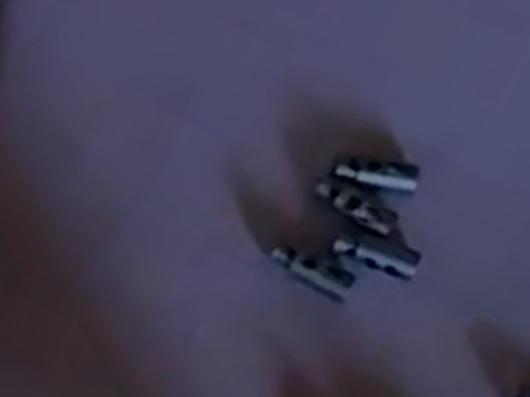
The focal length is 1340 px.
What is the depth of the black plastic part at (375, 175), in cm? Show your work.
Endpoints: (330, 169), (419, 179)
Actual size ≈ 2.6 cm
Size in pixels = √((419 − 330)² + (179 − 169)²) = 90 px
Depth = focal length × actual size ÷ size in pixels = 1340 × 2.6 ÷ 90 = 38.7 cm
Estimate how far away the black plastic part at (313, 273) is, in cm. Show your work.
Endpoints: (272, 249), (351, 287)
Actual size ≈ 2.4 cm
Size in pixels = √((351 − 272)² + (287 − 249)²) = 88 px
Depth = focal length × actual size ÷ size in pixels = 1340 × 2.4 ÷ 88 = 36.5 cm
